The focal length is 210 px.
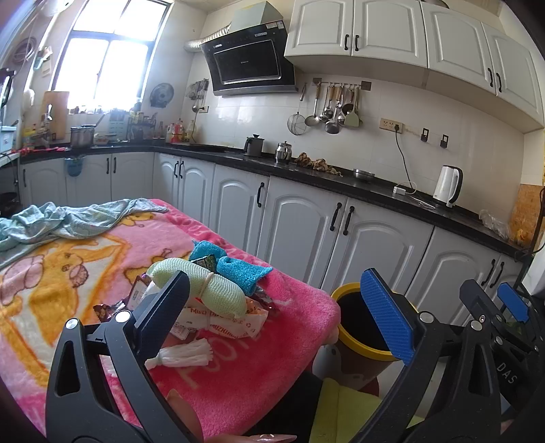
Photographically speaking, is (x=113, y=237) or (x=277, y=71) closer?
(x=113, y=237)

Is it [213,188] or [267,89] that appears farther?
[267,89]

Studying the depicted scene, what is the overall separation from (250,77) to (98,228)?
1.607 m

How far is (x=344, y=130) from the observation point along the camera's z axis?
1.295 metres

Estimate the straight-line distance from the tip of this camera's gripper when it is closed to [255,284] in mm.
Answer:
206

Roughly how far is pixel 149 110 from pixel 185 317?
2.401 metres

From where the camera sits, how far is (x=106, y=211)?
517mm

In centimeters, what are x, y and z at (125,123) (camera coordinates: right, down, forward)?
(-154.9, -98.2, 163.9)

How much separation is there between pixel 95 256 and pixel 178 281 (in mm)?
434

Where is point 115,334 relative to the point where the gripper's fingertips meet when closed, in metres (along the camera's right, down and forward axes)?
(-0.058, 0.009, -0.079)

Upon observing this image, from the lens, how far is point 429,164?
1024mm

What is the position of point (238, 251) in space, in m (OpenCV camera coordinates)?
(-0.088, 0.089, 0.528)

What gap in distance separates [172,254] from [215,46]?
72.46 inches

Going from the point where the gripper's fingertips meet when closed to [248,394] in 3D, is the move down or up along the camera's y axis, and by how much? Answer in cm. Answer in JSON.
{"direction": "down", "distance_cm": 18.0}

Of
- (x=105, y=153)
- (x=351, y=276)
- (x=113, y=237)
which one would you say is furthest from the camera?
(x=105, y=153)

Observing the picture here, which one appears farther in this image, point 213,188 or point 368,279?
point 213,188

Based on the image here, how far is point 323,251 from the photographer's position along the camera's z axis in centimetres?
93.9

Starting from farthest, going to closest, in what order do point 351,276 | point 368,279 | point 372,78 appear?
point 372,78 → point 351,276 → point 368,279

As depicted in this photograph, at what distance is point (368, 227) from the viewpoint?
804 mm

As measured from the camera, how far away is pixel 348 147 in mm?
1302

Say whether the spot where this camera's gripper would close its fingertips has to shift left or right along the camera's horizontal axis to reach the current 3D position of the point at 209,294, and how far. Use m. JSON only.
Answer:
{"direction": "left", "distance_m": 0.074}

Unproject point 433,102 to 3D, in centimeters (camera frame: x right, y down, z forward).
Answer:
(105.1, -74.3, 90.8)

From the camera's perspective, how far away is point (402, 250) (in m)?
0.737

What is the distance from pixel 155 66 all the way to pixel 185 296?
2.648 metres

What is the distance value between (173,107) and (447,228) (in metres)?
2.698

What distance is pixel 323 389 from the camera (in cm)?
24.8

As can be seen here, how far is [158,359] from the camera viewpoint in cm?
17.9
